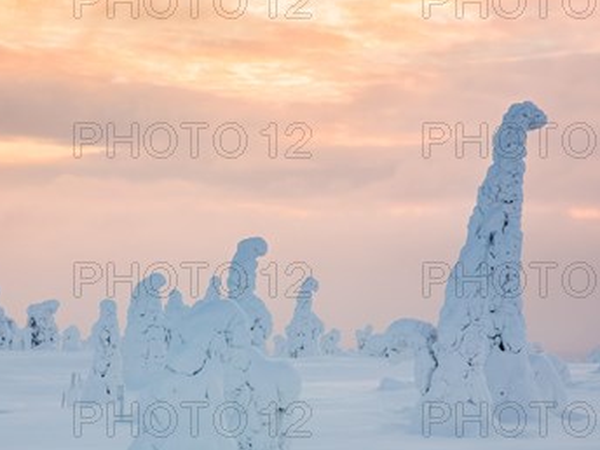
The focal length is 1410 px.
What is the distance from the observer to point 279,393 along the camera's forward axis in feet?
68.0

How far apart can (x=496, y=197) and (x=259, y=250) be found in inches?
277

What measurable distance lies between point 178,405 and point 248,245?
15.6 meters

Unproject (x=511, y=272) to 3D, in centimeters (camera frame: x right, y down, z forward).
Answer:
(533, 120, 3581)

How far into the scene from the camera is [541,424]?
117 ft

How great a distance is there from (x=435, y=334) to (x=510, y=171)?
15.7 ft

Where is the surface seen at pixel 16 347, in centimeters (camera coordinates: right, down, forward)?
(-1573, 683, 7802)

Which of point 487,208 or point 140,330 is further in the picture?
point 140,330

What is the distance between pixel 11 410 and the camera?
44.2 metres

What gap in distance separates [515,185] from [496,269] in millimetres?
2226

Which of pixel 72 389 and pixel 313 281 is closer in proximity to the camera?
pixel 72 389

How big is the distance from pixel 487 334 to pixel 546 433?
2718 mm

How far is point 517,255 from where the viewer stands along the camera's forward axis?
118ft

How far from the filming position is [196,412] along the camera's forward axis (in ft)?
59.9

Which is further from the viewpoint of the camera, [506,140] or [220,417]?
[506,140]

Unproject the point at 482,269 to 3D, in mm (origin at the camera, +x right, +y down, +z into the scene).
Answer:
(4497, 1096, 35120)

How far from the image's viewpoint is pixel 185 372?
18.5 meters

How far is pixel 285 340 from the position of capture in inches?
2983

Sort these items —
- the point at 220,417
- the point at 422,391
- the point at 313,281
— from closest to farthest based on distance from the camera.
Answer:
the point at 220,417
the point at 422,391
the point at 313,281

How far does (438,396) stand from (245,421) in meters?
13.8

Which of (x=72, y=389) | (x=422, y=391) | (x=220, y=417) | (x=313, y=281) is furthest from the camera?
(x=313, y=281)

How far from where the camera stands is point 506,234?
35.6 meters

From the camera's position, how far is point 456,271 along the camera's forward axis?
3500 centimetres
